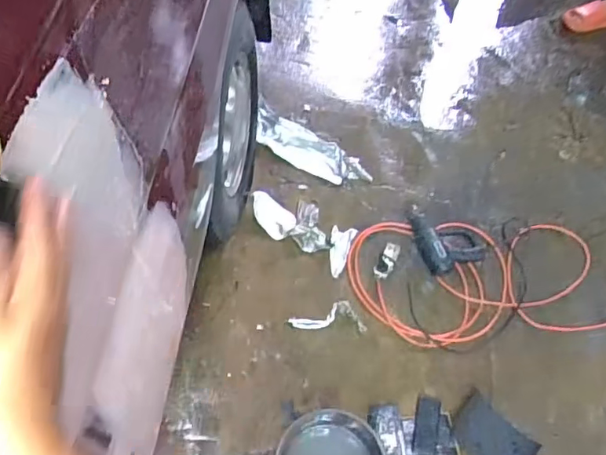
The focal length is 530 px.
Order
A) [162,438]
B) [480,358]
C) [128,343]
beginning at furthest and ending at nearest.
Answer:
1. [480,358]
2. [162,438]
3. [128,343]

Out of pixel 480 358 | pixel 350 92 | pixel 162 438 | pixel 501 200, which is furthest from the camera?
pixel 350 92

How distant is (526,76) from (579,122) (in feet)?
0.830

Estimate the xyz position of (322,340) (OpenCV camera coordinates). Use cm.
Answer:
(5.3, 31.2, 146.8)

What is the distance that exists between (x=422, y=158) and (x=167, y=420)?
1117mm

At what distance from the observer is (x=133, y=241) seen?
61.5 centimetres

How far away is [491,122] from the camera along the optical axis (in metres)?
1.865

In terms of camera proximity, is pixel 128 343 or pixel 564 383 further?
pixel 564 383

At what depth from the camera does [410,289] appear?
1551 millimetres

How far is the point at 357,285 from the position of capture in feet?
5.033

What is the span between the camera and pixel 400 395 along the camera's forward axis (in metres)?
1.398

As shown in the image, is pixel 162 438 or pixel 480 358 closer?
pixel 162 438

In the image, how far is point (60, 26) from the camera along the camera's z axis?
39.7cm

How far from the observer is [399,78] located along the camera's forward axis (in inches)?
77.74

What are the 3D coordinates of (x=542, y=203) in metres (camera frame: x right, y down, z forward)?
(0.763, -0.076, 1.684)

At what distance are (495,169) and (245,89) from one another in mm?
867

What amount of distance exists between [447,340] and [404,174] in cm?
54.6

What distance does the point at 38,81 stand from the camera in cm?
37.7

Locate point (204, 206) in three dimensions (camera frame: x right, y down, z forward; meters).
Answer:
(-0.194, -0.041, 1.043)

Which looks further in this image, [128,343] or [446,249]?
[446,249]

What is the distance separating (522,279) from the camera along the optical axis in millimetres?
1557

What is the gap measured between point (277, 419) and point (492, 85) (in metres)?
1.429

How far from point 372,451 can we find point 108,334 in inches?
29.76
